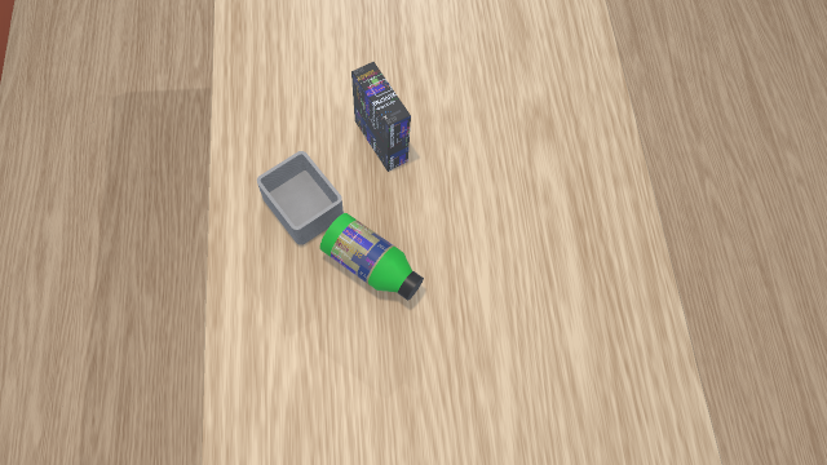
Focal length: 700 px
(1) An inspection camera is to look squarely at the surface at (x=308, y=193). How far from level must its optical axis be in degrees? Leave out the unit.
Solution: 90
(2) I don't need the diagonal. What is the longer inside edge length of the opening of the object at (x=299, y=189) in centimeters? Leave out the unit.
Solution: 7.3
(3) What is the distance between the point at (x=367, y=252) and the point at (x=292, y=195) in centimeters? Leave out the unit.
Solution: 13.5
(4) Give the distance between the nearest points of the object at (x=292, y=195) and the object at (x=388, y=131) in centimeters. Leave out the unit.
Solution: 7.3
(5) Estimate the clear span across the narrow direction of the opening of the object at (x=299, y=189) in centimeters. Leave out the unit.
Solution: 5.7
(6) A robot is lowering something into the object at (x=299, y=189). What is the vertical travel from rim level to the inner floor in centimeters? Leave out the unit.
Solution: 4.0
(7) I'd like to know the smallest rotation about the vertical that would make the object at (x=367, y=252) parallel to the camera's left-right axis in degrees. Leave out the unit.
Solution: 36
